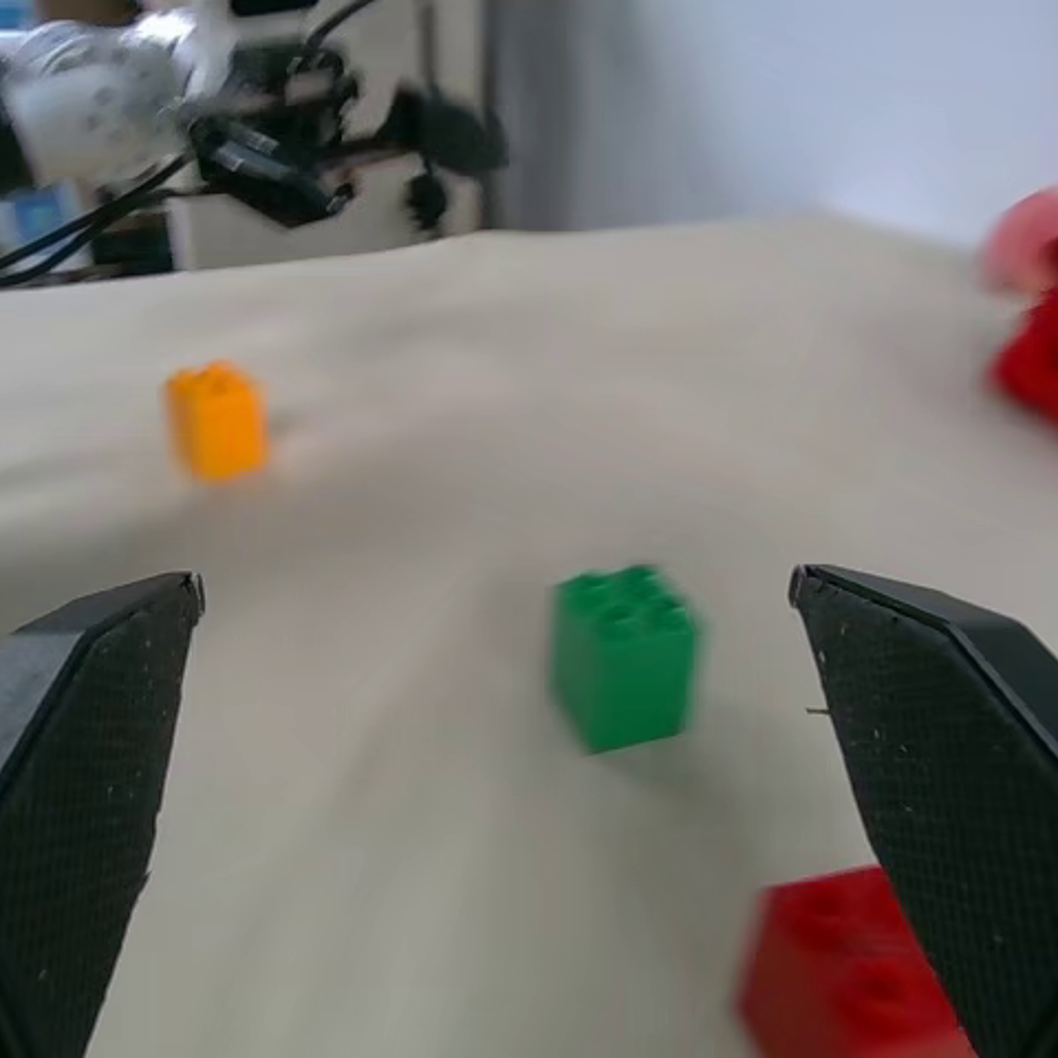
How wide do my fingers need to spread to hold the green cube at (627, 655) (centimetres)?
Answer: 4.1 cm
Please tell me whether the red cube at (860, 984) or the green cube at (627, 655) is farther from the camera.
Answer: the green cube
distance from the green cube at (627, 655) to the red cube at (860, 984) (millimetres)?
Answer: 95 mm
